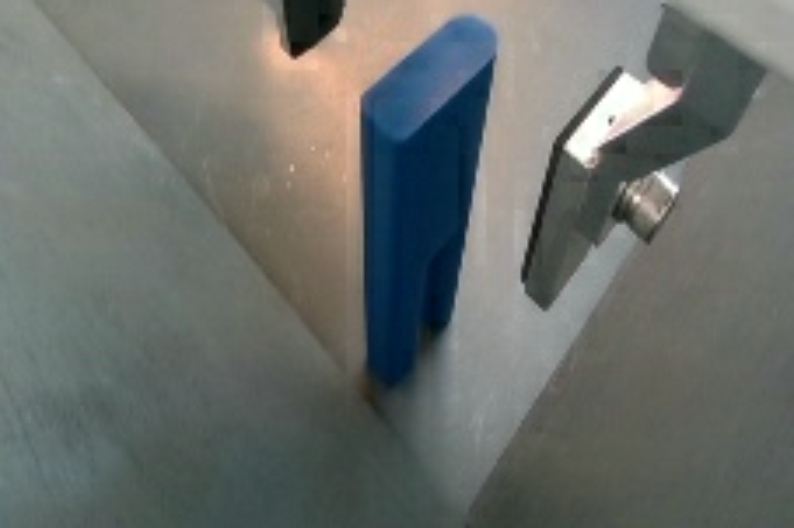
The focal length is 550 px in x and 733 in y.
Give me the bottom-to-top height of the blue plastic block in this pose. About 100mm.
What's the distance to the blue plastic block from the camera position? About 124mm.
